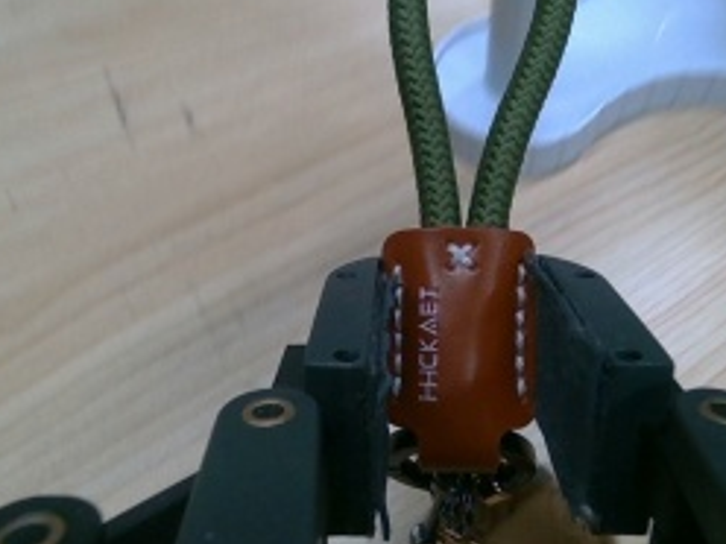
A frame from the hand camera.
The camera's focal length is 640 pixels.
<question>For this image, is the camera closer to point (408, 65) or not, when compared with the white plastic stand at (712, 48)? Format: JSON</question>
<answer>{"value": true}</answer>
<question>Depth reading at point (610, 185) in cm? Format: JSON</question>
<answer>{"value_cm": 19.8}</answer>
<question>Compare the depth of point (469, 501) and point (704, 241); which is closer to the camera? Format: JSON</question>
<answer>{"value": "point (469, 501)"}</answer>
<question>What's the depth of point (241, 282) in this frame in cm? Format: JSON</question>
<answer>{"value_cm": 19.3}</answer>
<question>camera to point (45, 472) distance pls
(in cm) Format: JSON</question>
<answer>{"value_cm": 17.0}</answer>
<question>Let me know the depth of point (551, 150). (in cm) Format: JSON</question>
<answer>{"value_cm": 19.4}</answer>
